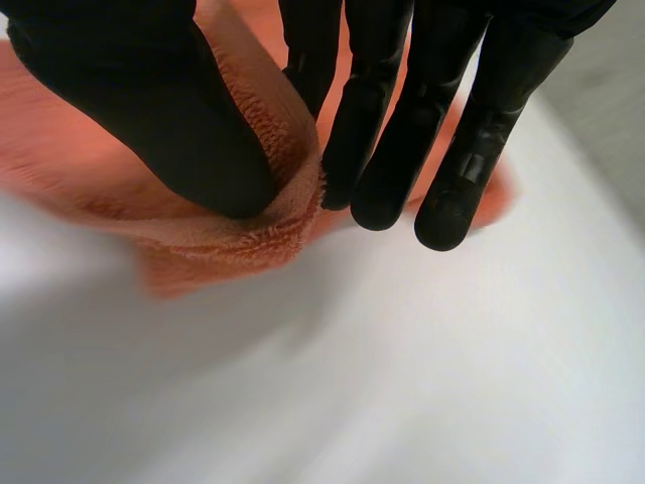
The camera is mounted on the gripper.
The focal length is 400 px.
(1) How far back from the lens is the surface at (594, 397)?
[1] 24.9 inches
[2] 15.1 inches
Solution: 2
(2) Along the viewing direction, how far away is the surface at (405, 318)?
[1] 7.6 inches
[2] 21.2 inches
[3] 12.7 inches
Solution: 3
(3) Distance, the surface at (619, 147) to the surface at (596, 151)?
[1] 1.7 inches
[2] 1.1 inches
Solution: 2
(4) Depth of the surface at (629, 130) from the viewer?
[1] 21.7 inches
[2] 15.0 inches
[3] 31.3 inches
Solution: 1
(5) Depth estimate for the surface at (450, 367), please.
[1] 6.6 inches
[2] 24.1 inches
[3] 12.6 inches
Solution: 3
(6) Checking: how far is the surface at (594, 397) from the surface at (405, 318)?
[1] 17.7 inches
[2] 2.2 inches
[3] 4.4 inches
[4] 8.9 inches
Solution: 4
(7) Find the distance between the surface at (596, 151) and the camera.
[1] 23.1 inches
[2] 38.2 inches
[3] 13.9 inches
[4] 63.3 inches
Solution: 1
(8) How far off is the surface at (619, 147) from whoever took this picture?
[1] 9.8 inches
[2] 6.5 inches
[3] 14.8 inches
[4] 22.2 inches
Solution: 4
